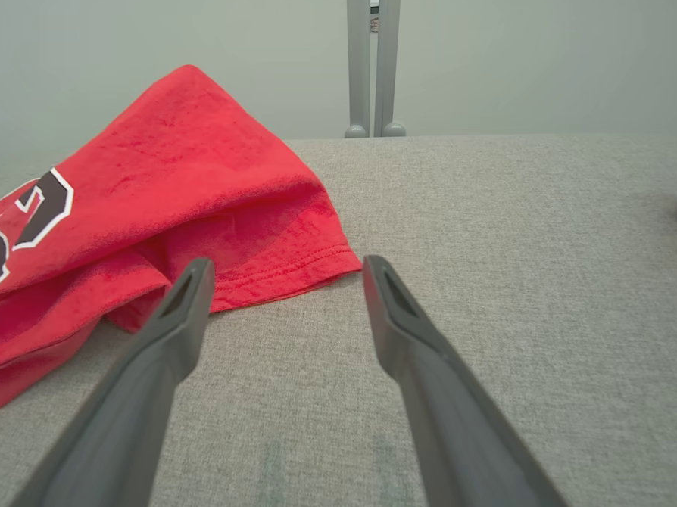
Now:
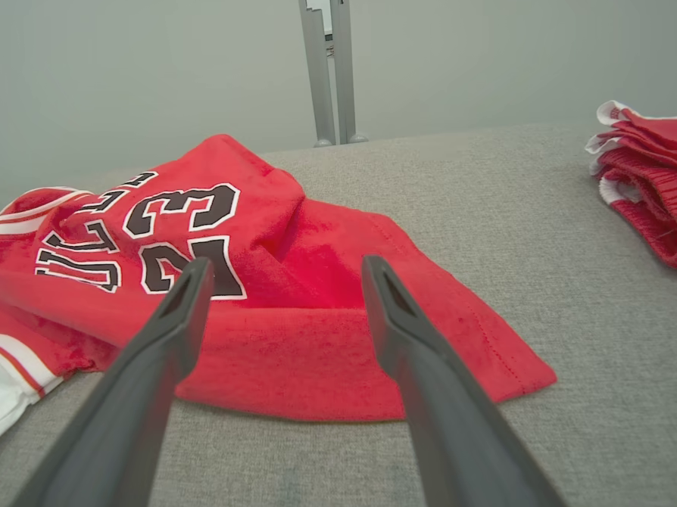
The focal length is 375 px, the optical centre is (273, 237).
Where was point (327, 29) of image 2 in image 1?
[374, 0]
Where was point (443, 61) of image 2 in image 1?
[499, 49]
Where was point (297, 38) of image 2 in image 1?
[339, 11]
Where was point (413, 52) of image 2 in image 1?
[467, 36]
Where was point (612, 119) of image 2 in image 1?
out of view
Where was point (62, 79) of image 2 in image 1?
[83, 38]
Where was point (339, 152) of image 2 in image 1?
[379, 147]
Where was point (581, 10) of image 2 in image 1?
[664, 4]
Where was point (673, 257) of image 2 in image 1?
out of view
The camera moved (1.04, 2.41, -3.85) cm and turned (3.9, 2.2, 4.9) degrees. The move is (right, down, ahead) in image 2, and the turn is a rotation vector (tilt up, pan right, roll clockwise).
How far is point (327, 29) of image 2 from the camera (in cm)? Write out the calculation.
In image 1: (374, 0)
Lens distortion: small
Without the rotation = (374, 0) rotated by (-3.9, -2.2, -4.9) degrees = (337, 29)
Disparity in x = 337 - 327 = 10 px
Pixels from centre = 337 - 273 = 64 px
Depth = (focal length * move right - pixels from centre * move ahead) / disparity = (375 * 1.04 - 64 * (-3.85)) / 10 = (390 - (-246.4)) / 10 = 636.4 / 10 = 63.6 cm
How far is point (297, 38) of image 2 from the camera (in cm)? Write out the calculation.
In image 1: (339, 11)
Lens distortion: small
Without the rotation = (339, 11) rotated by (-3.9, -2.2, -4.9) degrees = (304, 42)
Disparity in x = 304 - 297 = 7 px, too small to triangulate
Estimated depth: about 64.8 cm
